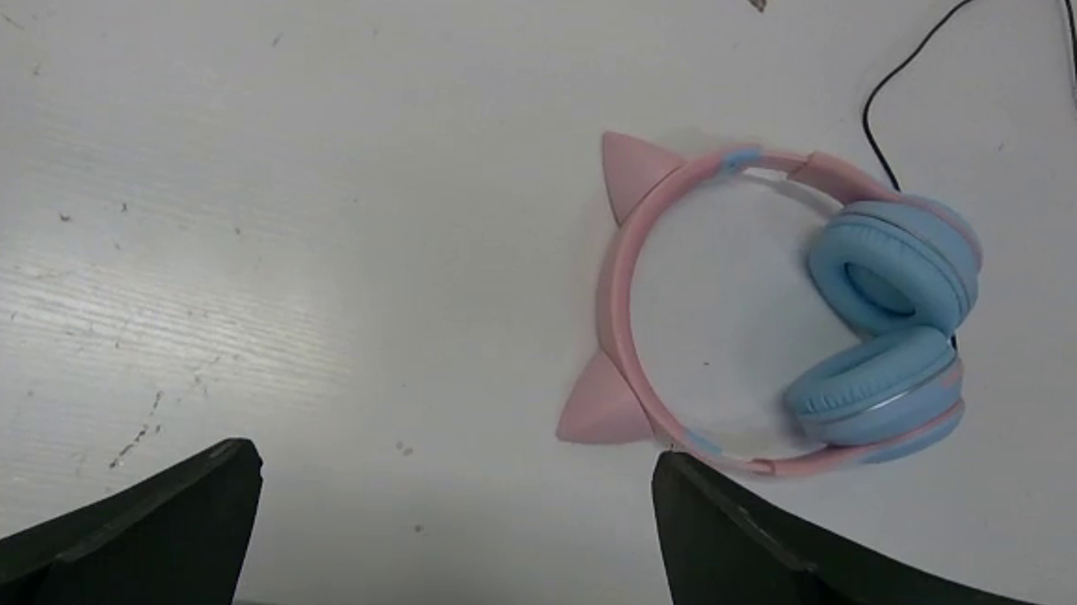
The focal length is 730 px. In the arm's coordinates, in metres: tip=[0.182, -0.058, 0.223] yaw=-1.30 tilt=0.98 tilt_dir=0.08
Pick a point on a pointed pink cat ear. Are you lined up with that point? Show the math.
Pointed pink cat ear: at (637, 166)
Spot straight below the gripper: (351, 442)
Offset right in the picture: about 0.155 m
Offset up in the picture: about 0.153 m
Picture right, in the arm's axes = (cos(yaw), sin(yaw)) = (cos(-1.30), sin(-1.30)) = (0.267, -0.964)
Picture up, in the arm's axes = (-sin(yaw), cos(yaw)) = (0.964, 0.267)
Move = offset right * picture right + offset up * picture up = 0.155 * (0.267, -0.964) + 0.153 * (0.964, 0.267) = (0.189, -0.109) m
Target = tip + move = (0.182, -0.058) + (0.189, -0.109) = (0.371, -0.167) m
Length of the move = sqrt(0.189^2 + (-0.109)^2) = 0.218 m
Lined up (within 0.02 m)? 0.218 >= 0.02, so no
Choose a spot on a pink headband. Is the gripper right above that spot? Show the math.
Pink headband: at (616, 408)
Spot straight below the gripper: (351, 442)
Offset right in the picture: about 0.141 m
Offset up in the picture: about 0.019 m
Picture right, in the arm's axes = (cos(yaw), sin(yaw)) = (cos(-1.30), sin(-1.30)) = (0.267, -0.964)
Picture up, in the arm's axes = (-sin(yaw), cos(yaw)) = (0.964, 0.267)
Move = offset right * picture right + offset up * picture up = 0.141 * (0.267, -0.964) + 0.019 * (0.964, 0.267) = (0.056, -0.131) m
Target = tip + move = (0.182, -0.058) + (0.056, -0.131) = (0.238, -0.189) m
Length of the move = sqrt(0.056^2 + (-0.131)^2) = 0.142 m
Lined up (within 0.02 m)? 0.142 >= 0.02, so no
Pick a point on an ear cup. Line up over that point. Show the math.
Ear cup: at (893, 268)
Spot straight below the gripper: (351, 442)
Offset right in the picture: about 0.265 m
Offset up in the picture: about 0.089 m
Picture right, in the arm's axes = (cos(yaw), sin(yaw)) = (cos(-1.30), sin(-1.30)) = (0.267, -0.964)
Picture up, in the arm's axes = (-sin(yaw), cos(yaw)) = (0.964, 0.267)
Move = offset right * picture right + offset up * picture up = 0.265 * (0.267, -0.964) + 0.089 * (0.964, 0.267) = (0.157, -0.232) m
Target = tip + move = (0.182, -0.058) + (0.157, -0.232) = (0.339, -0.290) m
Length of the move = sqrt(0.157^2 + (-0.232)^2) = 0.280 m
Lined up already (within 0.02 m)? 0.280 >= 0.02, so no
